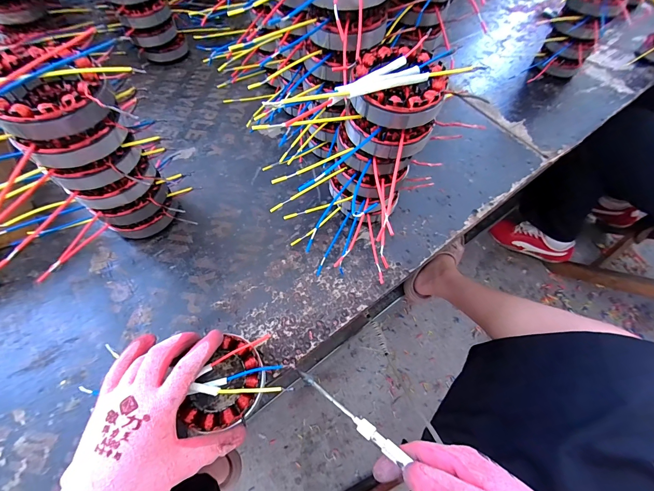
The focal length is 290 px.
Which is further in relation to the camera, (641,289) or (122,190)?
(641,289)

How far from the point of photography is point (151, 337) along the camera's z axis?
30.0 centimetres

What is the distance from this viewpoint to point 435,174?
457 mm

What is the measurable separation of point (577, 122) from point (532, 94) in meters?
0.097

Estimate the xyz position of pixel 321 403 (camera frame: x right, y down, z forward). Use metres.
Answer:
(-0.014, 0.425, 0.793)

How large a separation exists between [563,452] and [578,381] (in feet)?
0.311

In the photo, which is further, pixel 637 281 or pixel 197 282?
pixel 637 281

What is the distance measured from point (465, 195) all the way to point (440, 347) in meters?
0.580

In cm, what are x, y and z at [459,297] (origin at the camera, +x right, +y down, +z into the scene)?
(29.1, 11.4, 64.8)

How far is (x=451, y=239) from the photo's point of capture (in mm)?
408

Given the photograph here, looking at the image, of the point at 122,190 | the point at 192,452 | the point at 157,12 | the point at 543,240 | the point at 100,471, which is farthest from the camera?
the point at 543,240

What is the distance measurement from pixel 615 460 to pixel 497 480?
22.9 cm

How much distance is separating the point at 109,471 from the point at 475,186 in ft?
1.689

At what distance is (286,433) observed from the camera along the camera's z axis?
2.500 ft

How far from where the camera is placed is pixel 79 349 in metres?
0.319

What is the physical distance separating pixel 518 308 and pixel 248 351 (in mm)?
490

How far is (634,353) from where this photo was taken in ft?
1.204

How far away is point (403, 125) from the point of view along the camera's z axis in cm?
26.2

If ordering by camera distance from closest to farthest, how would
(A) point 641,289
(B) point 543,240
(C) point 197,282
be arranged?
1. (C) point 197,282
2. (A) point 641,289
3. (B) point 543,240

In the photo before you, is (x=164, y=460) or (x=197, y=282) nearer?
(x=164, y=460)

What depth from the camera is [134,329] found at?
0.330 metres

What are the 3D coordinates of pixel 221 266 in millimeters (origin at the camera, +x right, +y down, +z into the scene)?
(-134, 26, 375)

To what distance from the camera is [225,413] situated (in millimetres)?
273
